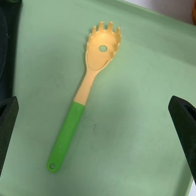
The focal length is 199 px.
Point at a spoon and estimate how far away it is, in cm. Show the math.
Pixel: (83, 91)
Edge pixels: (59, 168), (111, 21)
Apparent size = √((111 - 59)² + (168 - 21)²) = 156 px
True size ≈ 17.8 cm
Distance = focal length · true size / apparent size = 199 · 17.8 / 156 = 22.7 cm
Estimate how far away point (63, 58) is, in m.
0.238
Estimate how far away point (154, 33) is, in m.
0.238
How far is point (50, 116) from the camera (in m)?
0.223
